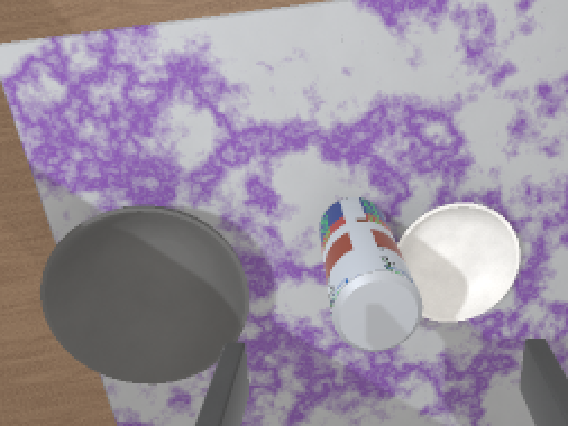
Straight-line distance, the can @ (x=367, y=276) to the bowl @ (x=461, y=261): 17 cm.
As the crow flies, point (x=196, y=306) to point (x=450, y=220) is 22 cm.
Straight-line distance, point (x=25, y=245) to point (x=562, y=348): 115 cm.
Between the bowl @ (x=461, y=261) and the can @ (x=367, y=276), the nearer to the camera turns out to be the can.
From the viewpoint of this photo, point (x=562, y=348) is 47 cm away.
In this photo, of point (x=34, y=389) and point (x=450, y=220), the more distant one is point (x=34, y=389).
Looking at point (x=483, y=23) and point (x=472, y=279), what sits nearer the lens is point (x=483, y=23).
